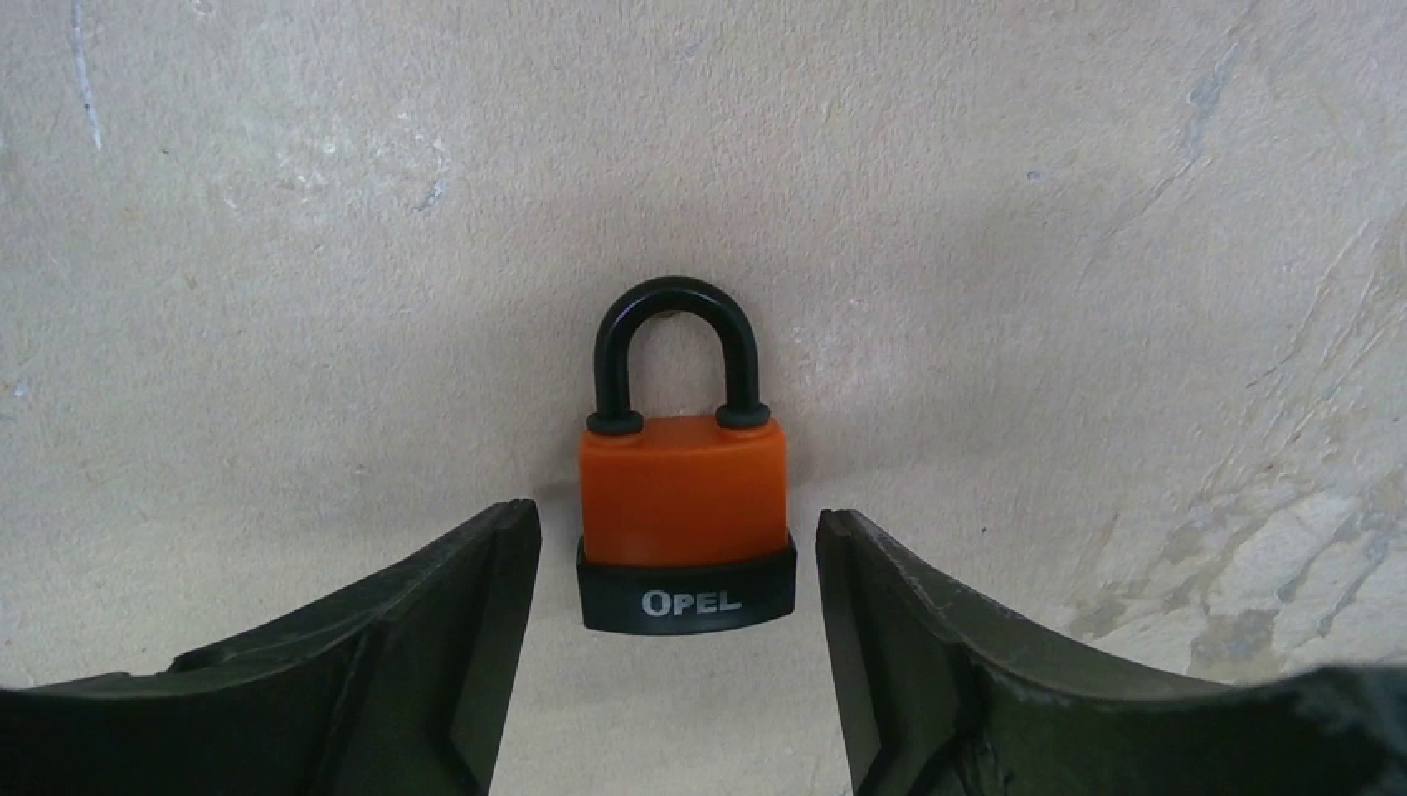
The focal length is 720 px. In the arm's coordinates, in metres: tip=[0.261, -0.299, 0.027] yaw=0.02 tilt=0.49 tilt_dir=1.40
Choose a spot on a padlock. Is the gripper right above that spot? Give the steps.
Padlock: pixel (682, 506)
Where the gripper would land: (676, 521)
Error right in the picture ~ 0.001 m
Error up in the picture ~ 0.007 m
Picture right, in the arm's axes = (cos(yaw), sin(yaw)) = (cos(0.02), sin(0.02)) = (1.000, 0.020)
Picture up, in the arm's axes = (-sin(yaw), cos(yaw)) = (-0.020, 1.000)
Move = error right * picture right + error up * picture up = 0.001 * (1.000, 0.020) + 0.007 * (-0.020, 1.000) = (0.001, 0.007) m
Target = tip + move = (0.261, -0.299) + (0.001, 0.007) = (0.262, -0.292) m
Distance to move = sqrt(0.001**2 + 0.007**2) = 0.007 m
Lined up (within 0.02 m)? 0.007 < 0.02, so yes
